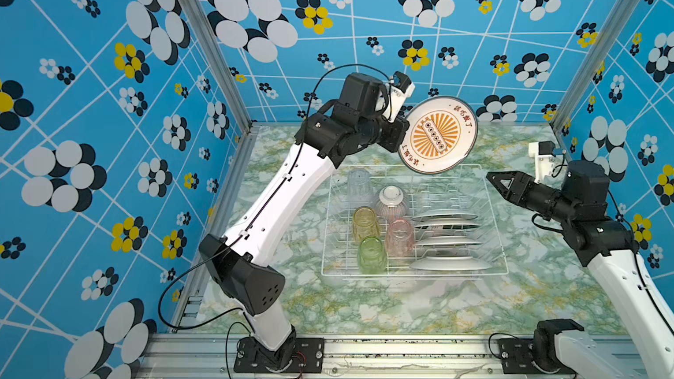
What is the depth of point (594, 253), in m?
0.508
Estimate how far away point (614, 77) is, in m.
0.958
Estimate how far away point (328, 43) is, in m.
1.014
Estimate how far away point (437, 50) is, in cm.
103.7
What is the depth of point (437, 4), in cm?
92.4
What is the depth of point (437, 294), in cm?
84.2
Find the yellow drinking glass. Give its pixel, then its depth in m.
(364, 220), 0.936 m
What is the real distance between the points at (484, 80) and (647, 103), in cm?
45.6
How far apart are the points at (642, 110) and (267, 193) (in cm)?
96.2
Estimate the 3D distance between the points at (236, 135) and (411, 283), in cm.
82.9
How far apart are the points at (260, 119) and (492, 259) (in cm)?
95.1
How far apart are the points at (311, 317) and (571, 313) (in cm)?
64.7
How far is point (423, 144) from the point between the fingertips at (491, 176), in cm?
17.2
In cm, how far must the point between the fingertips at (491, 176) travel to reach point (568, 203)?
17.5
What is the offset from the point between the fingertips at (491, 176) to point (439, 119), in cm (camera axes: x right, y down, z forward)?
-12.0, -13.0, 0.2
